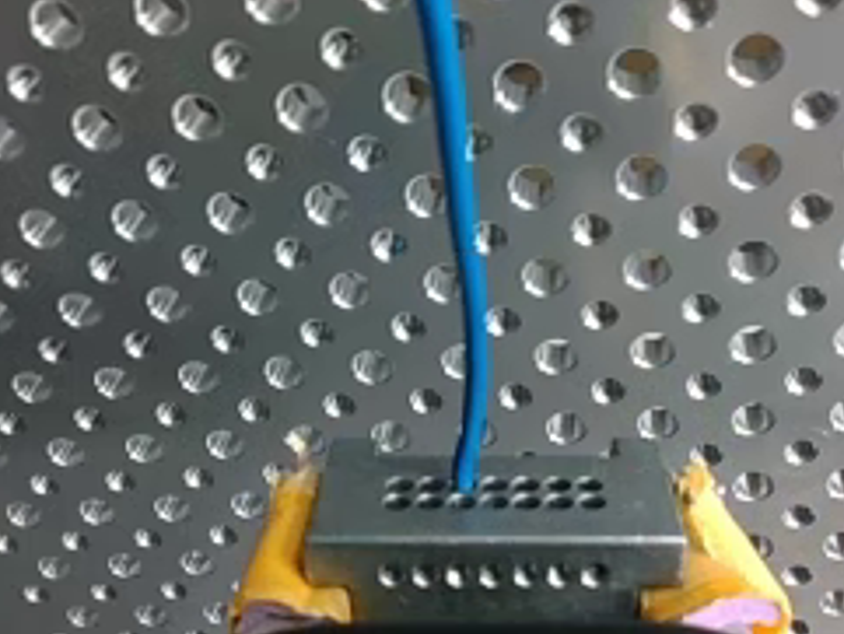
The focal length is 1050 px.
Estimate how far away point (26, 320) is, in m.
0.230
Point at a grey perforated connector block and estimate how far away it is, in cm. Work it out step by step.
Location: (537, 551)
Edges: (309, 532), (681, 532)
Size in the image = 681 - 309 = 372 px
Actual size: about 3.9 cm
Distance = focal length * actual size / size in the image = 1050 * 3.9 / 372 = 11.0 cm
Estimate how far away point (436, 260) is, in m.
0.210
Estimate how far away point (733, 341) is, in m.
0.216
